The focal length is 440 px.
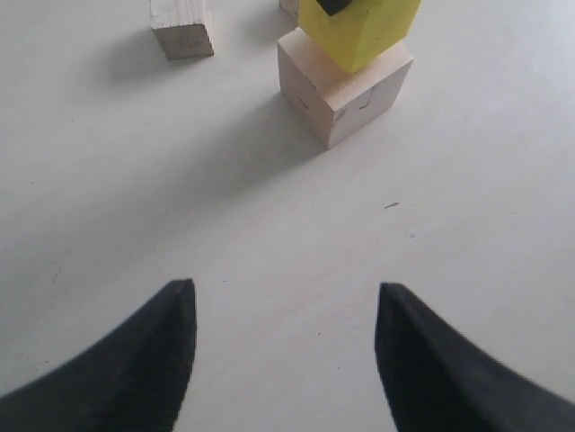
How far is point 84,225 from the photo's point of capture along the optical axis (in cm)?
40.8

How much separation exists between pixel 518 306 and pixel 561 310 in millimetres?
34

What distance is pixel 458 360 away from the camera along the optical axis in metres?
0.080

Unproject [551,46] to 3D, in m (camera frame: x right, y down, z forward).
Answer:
(0.263, -0.148, 0.443)

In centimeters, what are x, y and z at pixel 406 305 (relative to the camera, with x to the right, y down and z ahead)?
(2.8, 2.5, 10.1)

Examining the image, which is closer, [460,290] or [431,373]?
[431,373]

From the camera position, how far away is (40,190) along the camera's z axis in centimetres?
41.9

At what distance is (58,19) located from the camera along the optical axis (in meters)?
0.473

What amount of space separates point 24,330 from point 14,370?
3.2cm

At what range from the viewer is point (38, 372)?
1.226 ft

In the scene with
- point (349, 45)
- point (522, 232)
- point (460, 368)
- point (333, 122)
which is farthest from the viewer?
point (522, 232)

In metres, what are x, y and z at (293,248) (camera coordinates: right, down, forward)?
(0.007, 0.047, 0.395)

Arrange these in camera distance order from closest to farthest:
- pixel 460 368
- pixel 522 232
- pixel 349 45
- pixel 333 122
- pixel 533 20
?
pixel 460 368
pixel 349 45
pixel 333 122
pixel 522 232
pixel 533 20

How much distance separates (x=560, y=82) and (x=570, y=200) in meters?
0.118

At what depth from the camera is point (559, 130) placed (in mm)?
418

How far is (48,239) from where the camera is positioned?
1.330ft

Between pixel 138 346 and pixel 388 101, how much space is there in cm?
36.6

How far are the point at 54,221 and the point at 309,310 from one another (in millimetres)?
246

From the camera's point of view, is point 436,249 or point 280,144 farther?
point 280,144

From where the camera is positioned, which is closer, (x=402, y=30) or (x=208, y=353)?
(x=402, y=30)

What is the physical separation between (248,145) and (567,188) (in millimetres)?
293

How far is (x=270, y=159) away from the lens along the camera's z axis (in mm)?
420

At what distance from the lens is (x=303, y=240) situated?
0.397 metres
